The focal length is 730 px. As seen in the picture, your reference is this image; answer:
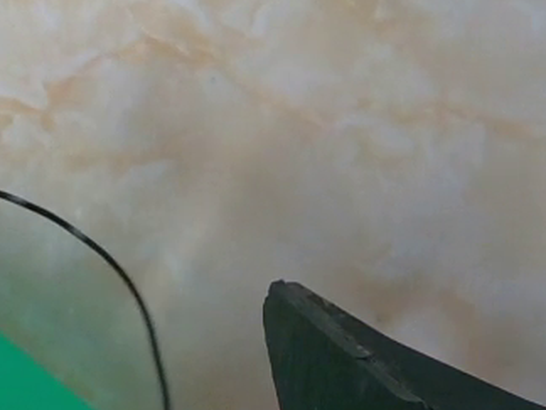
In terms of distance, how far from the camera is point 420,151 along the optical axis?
223 millimetres

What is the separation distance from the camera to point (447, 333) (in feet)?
0.700

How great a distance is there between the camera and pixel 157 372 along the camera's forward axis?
232 millimetres

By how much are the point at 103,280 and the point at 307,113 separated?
0.086 metres

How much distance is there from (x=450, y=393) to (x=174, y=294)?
0.488ft

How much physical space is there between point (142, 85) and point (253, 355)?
0.320 feet

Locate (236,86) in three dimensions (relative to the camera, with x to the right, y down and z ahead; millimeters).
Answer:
(-12, -38, 240)

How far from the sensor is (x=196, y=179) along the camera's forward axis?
0.238 meters

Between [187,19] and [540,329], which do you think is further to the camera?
[187,19]

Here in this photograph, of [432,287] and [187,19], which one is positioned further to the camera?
[187,19]

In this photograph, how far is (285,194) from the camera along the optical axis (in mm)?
230

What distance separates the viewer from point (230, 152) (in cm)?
23.7

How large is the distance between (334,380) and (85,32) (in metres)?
0.186

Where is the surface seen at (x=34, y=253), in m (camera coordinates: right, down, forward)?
(-0.084, 0.018, 0.249)

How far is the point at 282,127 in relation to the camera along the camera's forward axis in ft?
0.768

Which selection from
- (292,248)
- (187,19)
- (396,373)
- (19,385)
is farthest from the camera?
(187,19)

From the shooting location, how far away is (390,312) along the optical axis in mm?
218

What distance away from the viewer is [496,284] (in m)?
0.213

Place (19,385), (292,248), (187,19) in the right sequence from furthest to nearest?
(187,19)
(292,248)
(19,385)

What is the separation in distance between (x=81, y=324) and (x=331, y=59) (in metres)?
0.118

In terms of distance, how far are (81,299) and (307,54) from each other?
0.358 ft

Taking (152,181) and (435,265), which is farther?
(152,181)

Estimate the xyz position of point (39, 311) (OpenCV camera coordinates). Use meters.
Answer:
(-0.081, 0.037, 0.245)
